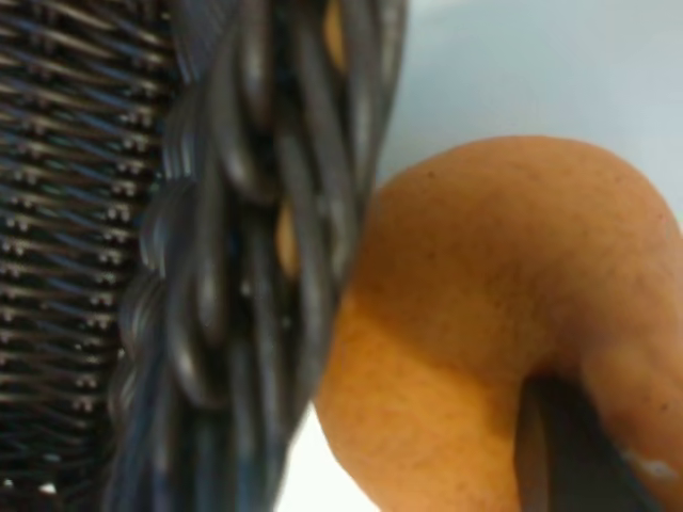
Checking: how far is the point at (489,18) from my camera right now?
=> approximately 13.4 centimetres
distance camera the point at (550,18)
=> approximately 13.5 centimetres
Tell me how far into the scene the point at (486,20) sits, measured from the camera.
=> approximately 13.4 centimetres
For the log: distance between the point at (503,24) and the point at (574,18)?
=> approximately 1.8 centimetres
Would you say the point at (503,24) lies more than 20 centimetres from where the camera is?
=> no
how far apart the point at (489,18) and the point at (433,56)
=> approximately 1.6 centimetres
Estimate the camera's range to the point at (433,56).
=> approximately 13.6 centimetres
